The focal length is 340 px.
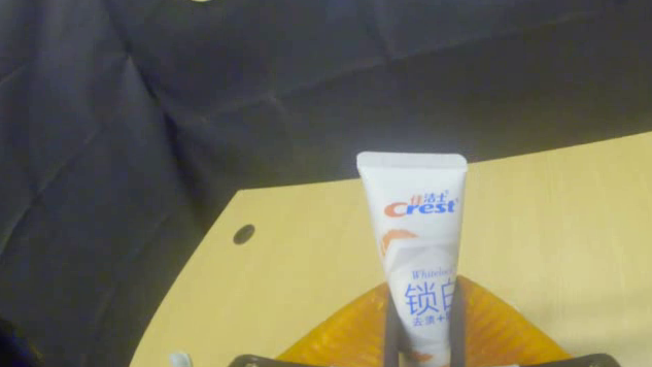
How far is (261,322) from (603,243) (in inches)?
16.99

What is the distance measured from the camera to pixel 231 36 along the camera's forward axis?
0.606 meters

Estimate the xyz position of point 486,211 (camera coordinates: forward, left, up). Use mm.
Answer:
(370, -195, -44)

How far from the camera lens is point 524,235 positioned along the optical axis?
31.0 cm

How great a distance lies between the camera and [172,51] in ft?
2.319

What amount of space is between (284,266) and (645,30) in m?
0.645

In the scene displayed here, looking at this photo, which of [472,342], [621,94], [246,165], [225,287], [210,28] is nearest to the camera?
[472,342]

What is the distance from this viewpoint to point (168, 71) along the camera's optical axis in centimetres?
77.0

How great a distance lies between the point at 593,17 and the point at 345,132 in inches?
19.15

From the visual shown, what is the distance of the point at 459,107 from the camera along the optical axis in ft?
1.525

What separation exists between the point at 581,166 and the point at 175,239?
104.0 cm

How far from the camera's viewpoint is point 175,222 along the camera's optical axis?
92.6cm

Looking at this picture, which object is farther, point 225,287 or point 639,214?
point 225,287

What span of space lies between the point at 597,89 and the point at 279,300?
0.560 metres

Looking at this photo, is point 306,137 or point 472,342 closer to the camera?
point 472,342

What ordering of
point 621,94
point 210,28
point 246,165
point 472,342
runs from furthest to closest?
point 246,165 → point 210,28 → point 621,94 → point 472,342

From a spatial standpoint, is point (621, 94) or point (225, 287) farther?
point (225, 287)

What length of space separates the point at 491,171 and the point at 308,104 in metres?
0.375

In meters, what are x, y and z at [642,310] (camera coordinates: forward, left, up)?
(0.163, -0.247, -0.143)

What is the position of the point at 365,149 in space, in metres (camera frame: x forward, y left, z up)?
(0.635, -0.076, 0.074)

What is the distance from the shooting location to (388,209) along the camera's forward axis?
103 millimetres

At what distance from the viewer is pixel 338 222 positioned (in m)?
0.516

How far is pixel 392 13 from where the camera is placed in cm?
41.8
